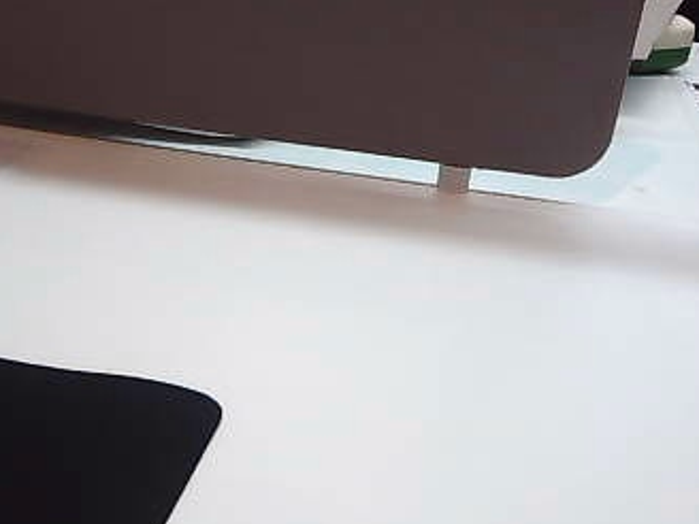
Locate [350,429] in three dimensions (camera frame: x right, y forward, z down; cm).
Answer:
(0.1, 43.0, 7.5)

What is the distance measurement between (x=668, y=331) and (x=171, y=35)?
0.403 m

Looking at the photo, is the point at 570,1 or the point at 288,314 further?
the point at 570,1

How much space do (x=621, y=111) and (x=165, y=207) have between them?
53.6cm

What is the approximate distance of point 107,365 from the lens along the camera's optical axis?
458 mm

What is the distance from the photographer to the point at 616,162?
847 millimetres

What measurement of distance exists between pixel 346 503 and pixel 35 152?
0.463 meters

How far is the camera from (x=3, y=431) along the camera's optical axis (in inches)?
15.49

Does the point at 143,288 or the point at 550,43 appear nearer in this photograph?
the point at 143,288

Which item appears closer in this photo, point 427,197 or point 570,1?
point 570,1

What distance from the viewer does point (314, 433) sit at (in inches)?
16.65

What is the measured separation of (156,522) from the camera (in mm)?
352

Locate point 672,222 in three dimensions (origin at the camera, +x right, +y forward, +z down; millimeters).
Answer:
(228, 719, -27)

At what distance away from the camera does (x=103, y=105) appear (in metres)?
0.752

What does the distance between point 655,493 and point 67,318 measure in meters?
0.295

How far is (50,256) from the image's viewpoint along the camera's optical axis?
1.852ft

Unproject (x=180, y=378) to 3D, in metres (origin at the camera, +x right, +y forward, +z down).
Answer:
(-0.081, 0.454, 0.055)

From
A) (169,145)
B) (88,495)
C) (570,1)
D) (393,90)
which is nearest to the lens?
(88,495)

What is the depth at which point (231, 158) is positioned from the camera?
0.766m

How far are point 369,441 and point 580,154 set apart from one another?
1.166ft

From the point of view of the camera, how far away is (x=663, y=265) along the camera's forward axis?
0.644 meters

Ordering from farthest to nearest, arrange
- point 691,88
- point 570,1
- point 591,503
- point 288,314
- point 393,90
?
1. point 691,88
2. point 393,90
3. point 570,1
4. point 288,314
5. point 591,503

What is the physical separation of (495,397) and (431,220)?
9.18 inches
